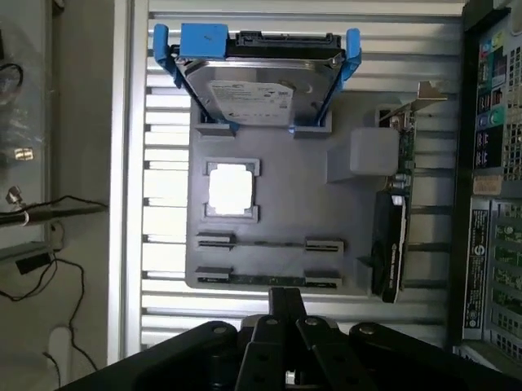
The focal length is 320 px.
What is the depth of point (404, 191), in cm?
26.1
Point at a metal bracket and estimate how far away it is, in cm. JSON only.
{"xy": [427, 94], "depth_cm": 21.0}
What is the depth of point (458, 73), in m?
0.326
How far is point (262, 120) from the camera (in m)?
0.305
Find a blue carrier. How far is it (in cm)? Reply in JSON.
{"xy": [257, 90], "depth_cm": 22.8}
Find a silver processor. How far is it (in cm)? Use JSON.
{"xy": [230, 190], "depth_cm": 32.2}
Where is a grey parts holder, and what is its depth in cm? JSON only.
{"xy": [277, 204], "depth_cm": 33.3}
